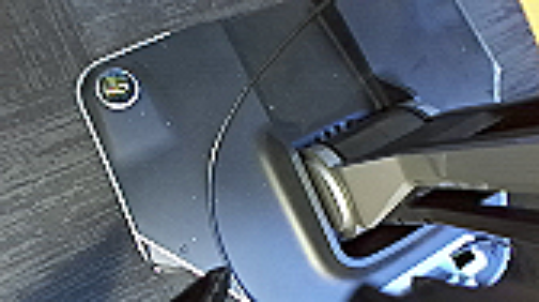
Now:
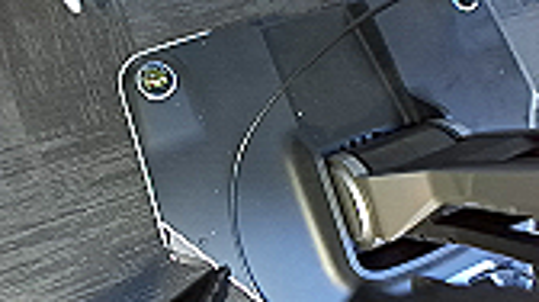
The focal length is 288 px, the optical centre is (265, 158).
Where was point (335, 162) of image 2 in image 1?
[309, 155]
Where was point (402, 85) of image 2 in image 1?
[370, 70]
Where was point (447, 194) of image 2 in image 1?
[418, 176]
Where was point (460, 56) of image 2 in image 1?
[423, 37]
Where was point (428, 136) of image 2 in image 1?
[398, 120]
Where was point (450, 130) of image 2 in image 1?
[418, 110]
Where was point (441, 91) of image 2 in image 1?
[408, 74]
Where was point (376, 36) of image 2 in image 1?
[340, 24]
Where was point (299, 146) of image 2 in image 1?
[273, 142]
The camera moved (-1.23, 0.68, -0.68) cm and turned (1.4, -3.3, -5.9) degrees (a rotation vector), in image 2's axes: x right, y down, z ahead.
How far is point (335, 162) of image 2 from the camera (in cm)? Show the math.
Same point in image 1: (309, 155)
Lens distortion: small
Corrected for the turn = (309, 155) rotated by (-1.4, 3.3, 5.9) degrees = (326, 167)
Parallax in x = 326 - 335 = -9 px, too small to triangulate
Depth ≈ 36.7 cm
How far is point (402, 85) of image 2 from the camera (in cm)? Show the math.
Same point in image 1: (370, 70)
Lens distortion: small
Corrected for the turn = (370, 70) rotated by (-1.4, 3.3, 5.9) degrees = (397, 88)
Parallax in x = 397 - 402 = -5 px, too small to triangulate
Depth ≈ 46.1 cm
